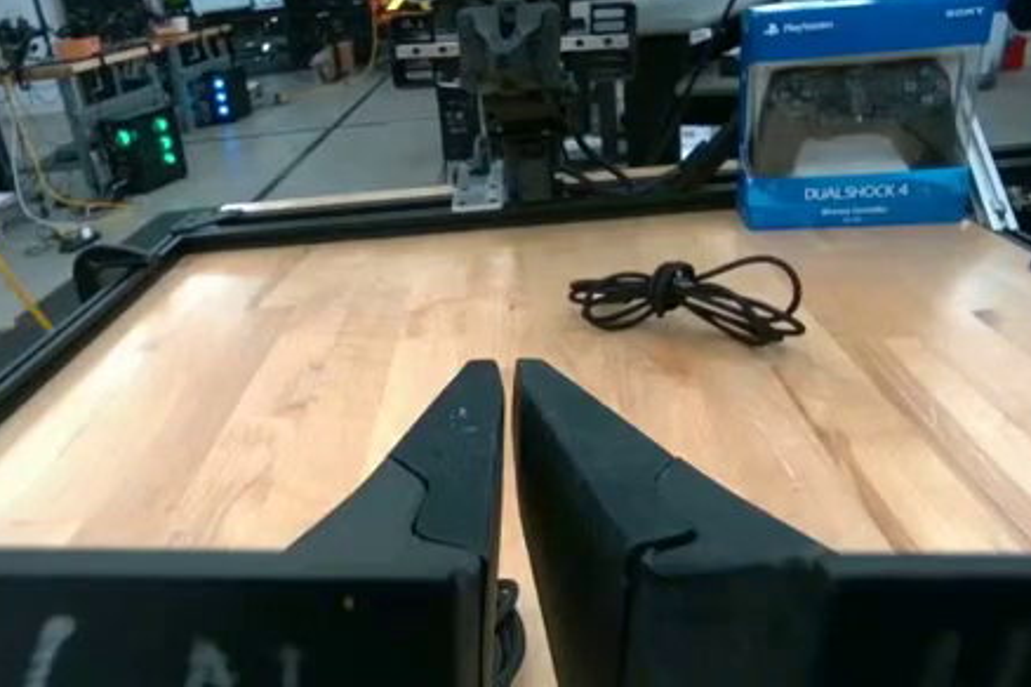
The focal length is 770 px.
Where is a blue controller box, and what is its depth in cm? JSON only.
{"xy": [860, 64], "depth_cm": 60.8}
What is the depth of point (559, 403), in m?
0.088
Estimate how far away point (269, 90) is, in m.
6.553
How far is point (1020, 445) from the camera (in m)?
0.358
